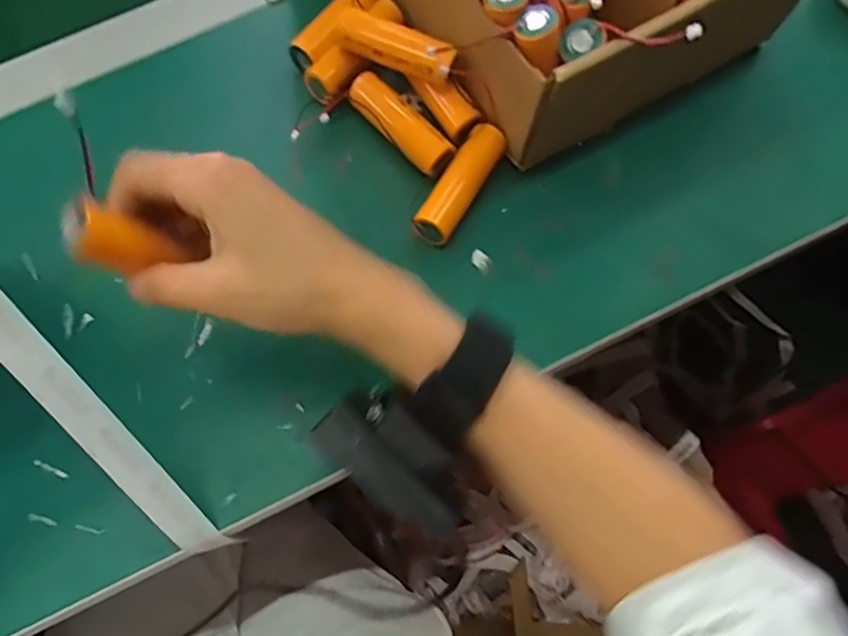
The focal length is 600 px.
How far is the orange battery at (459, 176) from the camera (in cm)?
33.7
